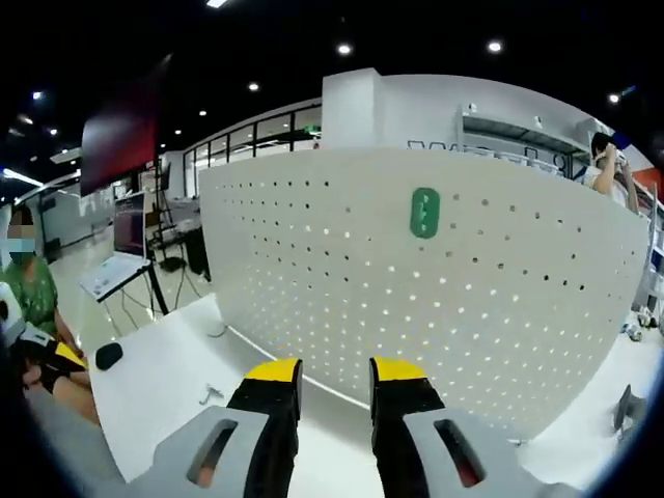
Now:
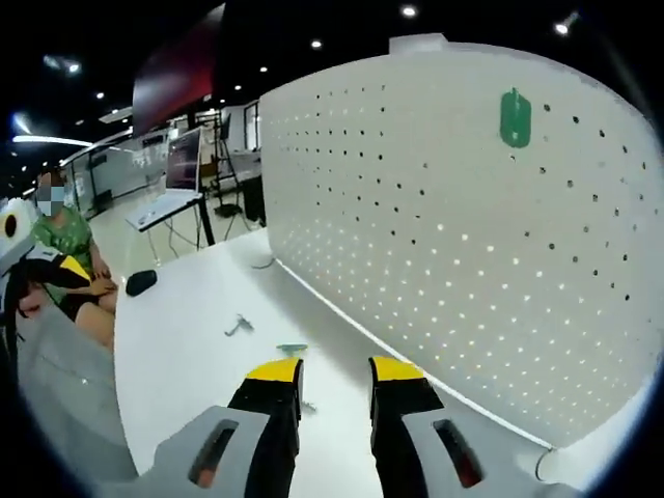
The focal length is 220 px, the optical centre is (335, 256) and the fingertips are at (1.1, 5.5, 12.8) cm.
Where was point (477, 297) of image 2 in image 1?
[430, 342]
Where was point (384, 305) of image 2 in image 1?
[346, 359]
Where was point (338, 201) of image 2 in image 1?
[289, 271]
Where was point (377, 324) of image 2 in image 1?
[341, 375]
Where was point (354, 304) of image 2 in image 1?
[317, 361]
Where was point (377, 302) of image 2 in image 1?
[338, 357]
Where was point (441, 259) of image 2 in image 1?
[393, 317]
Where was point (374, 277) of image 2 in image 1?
[332, 337]
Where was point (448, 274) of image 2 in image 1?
[402, 328]
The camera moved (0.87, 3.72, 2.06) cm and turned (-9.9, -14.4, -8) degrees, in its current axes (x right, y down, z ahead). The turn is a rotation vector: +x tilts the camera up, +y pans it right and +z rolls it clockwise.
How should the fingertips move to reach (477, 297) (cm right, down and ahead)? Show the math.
Match in image 1: (430, 342)
Lens distortion: too large to triangulate
Depth by eye ≈ 17.3 cm
Right of the camera ≈ 13.4 cm
Down from the camera ≈ 3.8 cm
From the fingertips = (right, down, depth) - fingertips = (13.4, 3.8, 17.3) - (1.1, 5.5, 12.8) = (12.3, -1.7, 4.5) cm
Between the fingers? no
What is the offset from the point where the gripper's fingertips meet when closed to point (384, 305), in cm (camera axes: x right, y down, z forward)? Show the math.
Match in image 1: (346, 359)
Lens distortion: too large to triangulate
Depth by eye ≈ 27.7 cm
Right of the camera ≈ 6.4 cm
Down from the camera ≈ 6.4 cm
From the fingertips = (right, down, depth) - fingertips = (6.4, 6.4, 27.7) - (1.1, 5.5, 12.8) = (5.3, 0.9, 14.9) cm
Between the fingers? no
